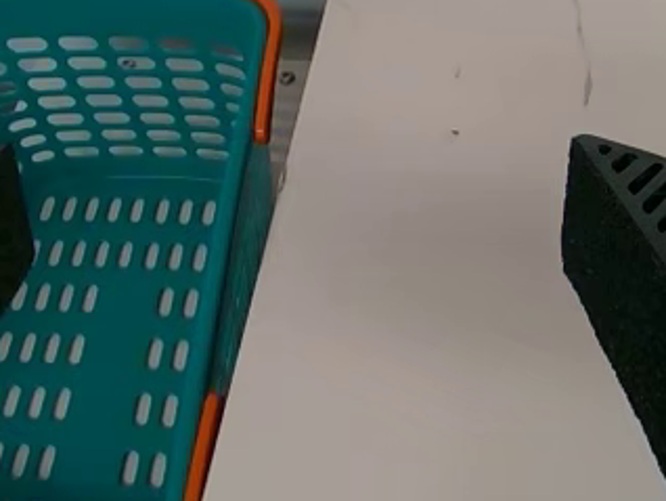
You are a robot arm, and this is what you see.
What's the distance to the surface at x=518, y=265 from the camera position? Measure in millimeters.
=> It's 352 mm away.
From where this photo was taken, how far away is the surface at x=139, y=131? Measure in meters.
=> The surface at x=139, y=131 sits about 0.542 m away.
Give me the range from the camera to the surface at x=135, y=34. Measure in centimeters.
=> I'd say 46.9 cm.
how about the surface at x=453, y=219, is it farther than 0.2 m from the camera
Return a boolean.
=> true
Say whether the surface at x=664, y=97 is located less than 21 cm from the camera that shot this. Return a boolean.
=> false
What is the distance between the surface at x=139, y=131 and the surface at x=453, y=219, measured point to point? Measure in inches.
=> I'd say 10.4 in.
